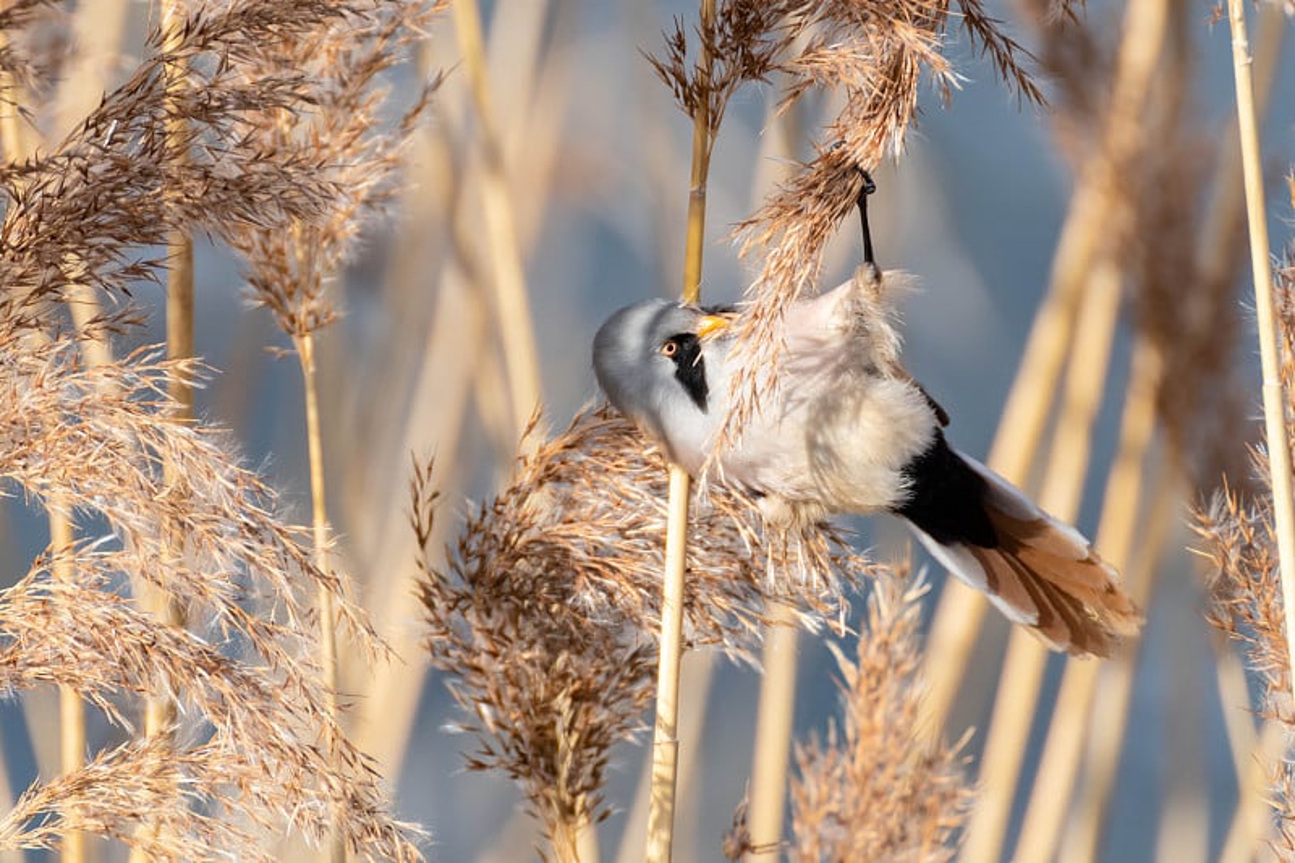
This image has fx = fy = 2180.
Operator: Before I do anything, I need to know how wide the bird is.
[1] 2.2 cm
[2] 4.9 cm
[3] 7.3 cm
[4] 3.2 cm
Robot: 2
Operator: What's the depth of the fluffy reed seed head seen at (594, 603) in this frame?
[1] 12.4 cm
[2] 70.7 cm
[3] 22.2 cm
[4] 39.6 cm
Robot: 4
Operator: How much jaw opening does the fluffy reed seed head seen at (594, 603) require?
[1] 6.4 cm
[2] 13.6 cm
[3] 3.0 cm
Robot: 1
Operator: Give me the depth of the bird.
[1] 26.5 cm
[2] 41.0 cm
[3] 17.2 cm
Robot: 2
